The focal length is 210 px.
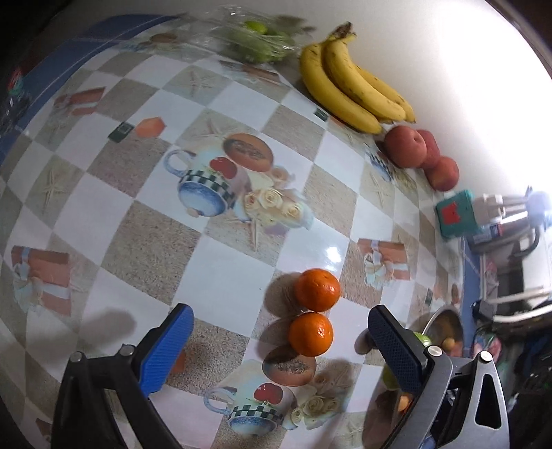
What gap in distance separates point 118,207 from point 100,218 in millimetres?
19

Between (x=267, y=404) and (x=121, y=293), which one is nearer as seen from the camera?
(x=121, y=293)

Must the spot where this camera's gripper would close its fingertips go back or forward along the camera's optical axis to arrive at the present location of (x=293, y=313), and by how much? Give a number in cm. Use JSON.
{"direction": "forward", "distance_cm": 4.6}

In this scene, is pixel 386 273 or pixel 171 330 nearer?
pixel 171 330

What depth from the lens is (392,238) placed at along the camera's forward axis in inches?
9.81

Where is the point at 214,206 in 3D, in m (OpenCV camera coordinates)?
(-0.054, -0.031, 0.169)

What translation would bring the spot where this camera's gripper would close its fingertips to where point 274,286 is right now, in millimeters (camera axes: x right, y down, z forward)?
(-4, 2, 45)

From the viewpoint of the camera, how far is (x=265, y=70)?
236 millimetres

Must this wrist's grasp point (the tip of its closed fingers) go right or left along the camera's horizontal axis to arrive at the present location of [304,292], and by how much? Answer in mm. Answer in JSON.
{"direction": "right", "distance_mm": 19}

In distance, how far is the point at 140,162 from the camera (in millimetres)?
148

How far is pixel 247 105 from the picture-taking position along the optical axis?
204mm

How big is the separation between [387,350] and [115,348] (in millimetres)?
182

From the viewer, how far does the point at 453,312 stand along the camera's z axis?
24.8 centimetres

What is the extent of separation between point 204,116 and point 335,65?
19.5cm

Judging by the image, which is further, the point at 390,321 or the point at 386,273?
the point at 386,273

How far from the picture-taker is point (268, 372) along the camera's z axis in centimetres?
15.5

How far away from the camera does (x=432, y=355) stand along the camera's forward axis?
6.1 cm

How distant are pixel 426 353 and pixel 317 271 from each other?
10.9 centimetres

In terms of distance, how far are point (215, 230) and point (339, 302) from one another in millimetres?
134

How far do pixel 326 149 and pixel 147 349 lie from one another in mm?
255

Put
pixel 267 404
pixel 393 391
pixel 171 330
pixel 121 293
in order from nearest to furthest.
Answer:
pixel 171 330
pixel 121 293
pixel 267 404
pixel 393 391

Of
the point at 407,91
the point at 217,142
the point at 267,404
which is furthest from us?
the point at 407,91

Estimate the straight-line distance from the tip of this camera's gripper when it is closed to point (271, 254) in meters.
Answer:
0.056

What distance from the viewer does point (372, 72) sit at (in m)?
0.265

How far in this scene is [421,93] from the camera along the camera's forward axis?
0.265m

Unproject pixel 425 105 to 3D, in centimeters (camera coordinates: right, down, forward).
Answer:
(29.3, -27.7, 28.1)

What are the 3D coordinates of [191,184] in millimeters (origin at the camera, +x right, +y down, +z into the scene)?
(-75, -50, 164)
